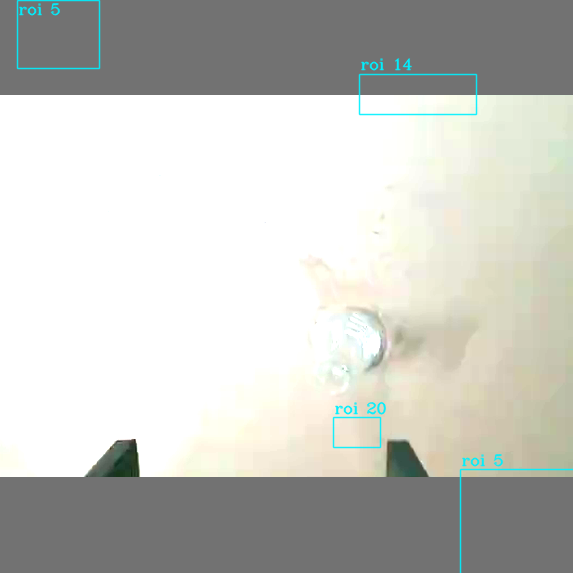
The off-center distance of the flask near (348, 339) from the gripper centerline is 8.5 cm right.
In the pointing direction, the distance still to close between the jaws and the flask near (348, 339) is 39.1 cm.
